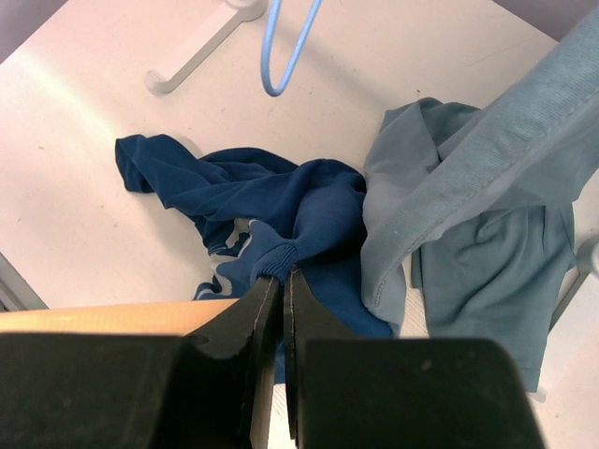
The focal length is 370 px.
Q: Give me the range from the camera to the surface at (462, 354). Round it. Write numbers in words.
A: Three centimetres
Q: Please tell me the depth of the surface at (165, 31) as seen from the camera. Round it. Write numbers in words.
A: Fifty-three centimetres
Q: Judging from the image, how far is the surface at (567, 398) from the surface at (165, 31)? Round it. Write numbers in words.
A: Sixty-nine centimetres
